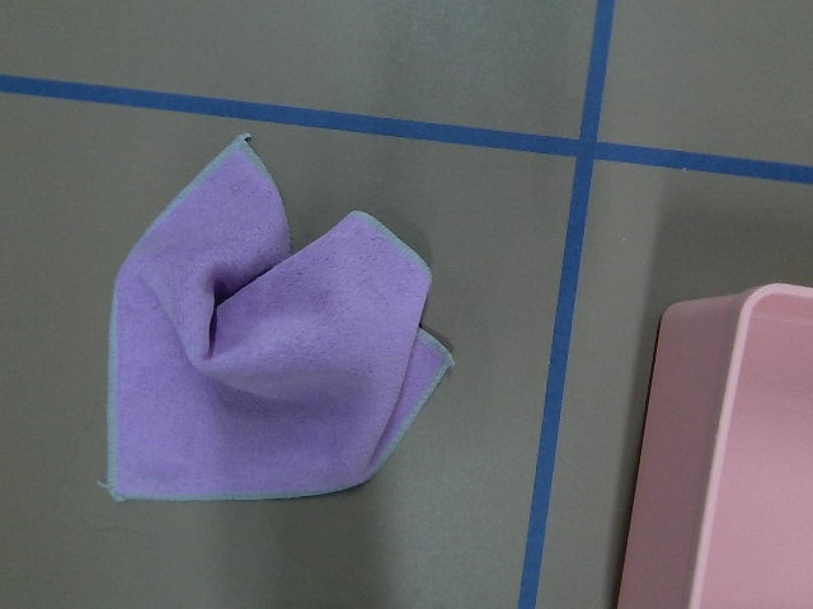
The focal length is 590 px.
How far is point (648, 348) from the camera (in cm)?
33.8
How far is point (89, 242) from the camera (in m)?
0.346
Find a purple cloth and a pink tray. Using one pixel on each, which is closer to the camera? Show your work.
Purple cloth: at (272, 371), depth ≈ 28.3 cm
Pink tray: at (738, 478), depth ≈ 33.6 cm
Depths: 28.3 < 33.6
Closer: purple cloth
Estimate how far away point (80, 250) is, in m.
0.346
